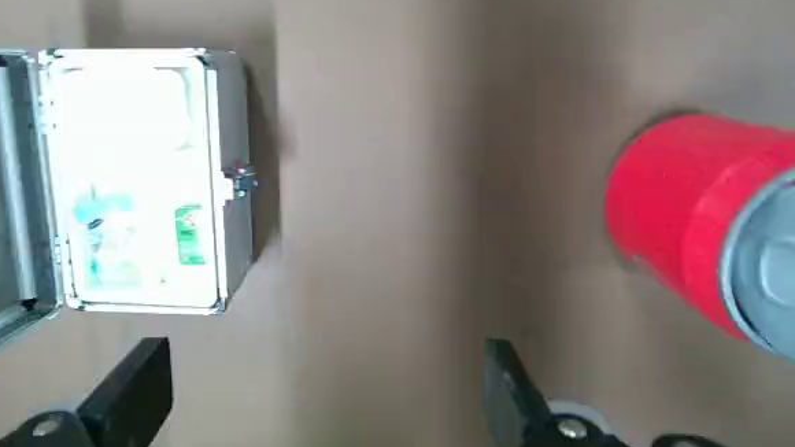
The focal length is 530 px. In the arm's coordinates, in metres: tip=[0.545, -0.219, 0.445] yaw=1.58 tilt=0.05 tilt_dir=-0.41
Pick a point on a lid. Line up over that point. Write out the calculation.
Lid: at (760, 246)
Going straight down, the gripper lands at: (366, 150)
Offset right in the picture: about 0.299 m
Offset up in the picture: about -0.045 m
Picture right, in the arm's axes = (cos(yaw), sin(yaw)) = (cos(1.58), sin(1.58)) = (-0.009, 1.000)
Picture up, in the arm's axes = (-sin(yaw), cos(yaw)) = (-1.000, -0.009)
Move = offset right * picture right + offset up * picture up = 0.299 * (-0.009, 1.000) + (-0.045) * (-1.000, -0.009) = (0.042, 0.299) m
New position = tip + move = (0.545, -0.219) + (0.042, 0.299) = (0.587, 0.080) m
Distance to move = sqrt(0.042^2 + 0.299^2) = 0.302 m
Lined up to begin with (within 0.02 m)? 0.302 >= 0.02, so no
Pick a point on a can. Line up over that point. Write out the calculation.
Can: at (699, 204)
Going straight down, the gripper lands at: (366, 150)
Offset right in the picture: about 0.273 m
Offset up in the picture: about -0.022 m
Picture right, in the arm's axes = (cos(yaw), sin(yaw)) = (cos(1.58), sin(1.58)) = (-0.009, 1.000)
Picture up, in the arm's axes = (-sin(yaw), cos(yaw)) = (-1.000, -0.009)
Move = offset right * picture right + offset up * picture up = 0.273 * (-0.009, 1.000) + (-0.022) * (-1.000, -0.009) = (0.020, 0.273) m
New position = tip + move = (0.545, -0.219) + (0.020, 0.273) = (0.565, 0.054) m
Distance to move = sqrt(0.020^2 + 0.273^2) = 0.274 m
Lined up to begin with (within 0.02 m)? 0.274 >= 0.02, so no
